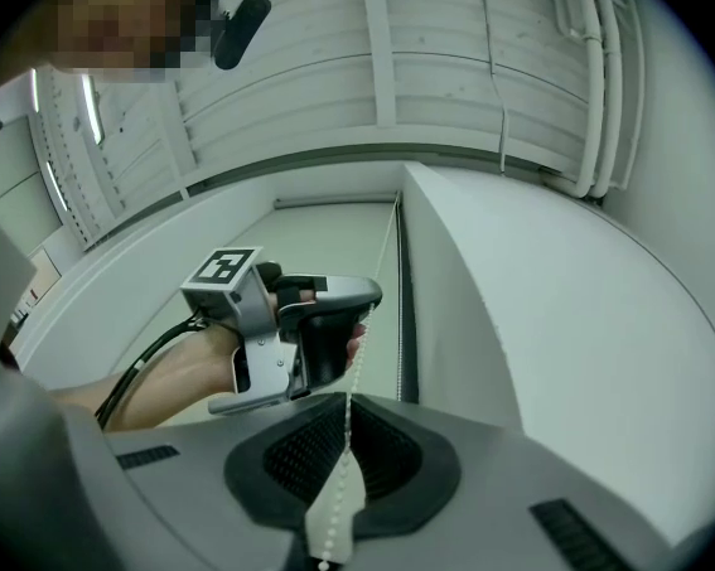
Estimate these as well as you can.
[request] Guess how far the spot at (x=337, y=183) is from the lens. Use m.
[reply] 1.068 meters from the camera.
[request] How far is it from the spot at (x=477, y=156) over to the spot at (x=254, y=272) (m)?
[reply] approx 1.564 meters
[request] What's the distance from my viewpoint to the spot at (x=254, y=272) (m)?
[reply] Close to 0.163 meters.
